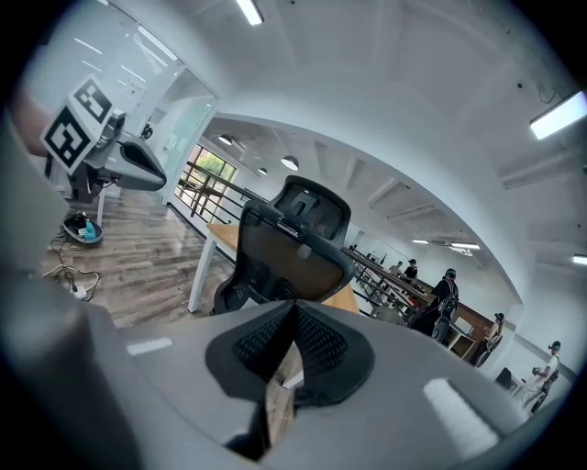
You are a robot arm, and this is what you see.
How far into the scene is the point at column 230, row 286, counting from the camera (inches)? 25.2 inches
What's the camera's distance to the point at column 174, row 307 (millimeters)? 807 millimeters
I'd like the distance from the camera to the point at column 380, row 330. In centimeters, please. 6.0 centimeters
